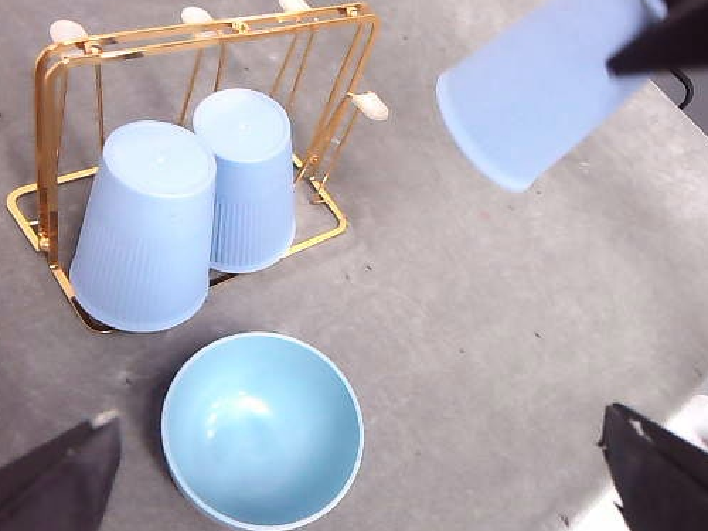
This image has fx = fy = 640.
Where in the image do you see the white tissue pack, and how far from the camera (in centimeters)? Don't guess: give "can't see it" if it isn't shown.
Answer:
can't see it
